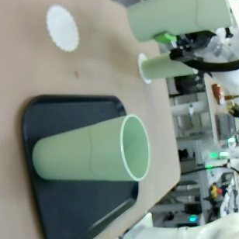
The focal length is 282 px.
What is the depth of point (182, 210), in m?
2.56
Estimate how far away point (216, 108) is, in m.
2.03
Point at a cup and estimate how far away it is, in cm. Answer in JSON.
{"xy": [91, 158], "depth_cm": 35.1}
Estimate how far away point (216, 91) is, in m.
2.12
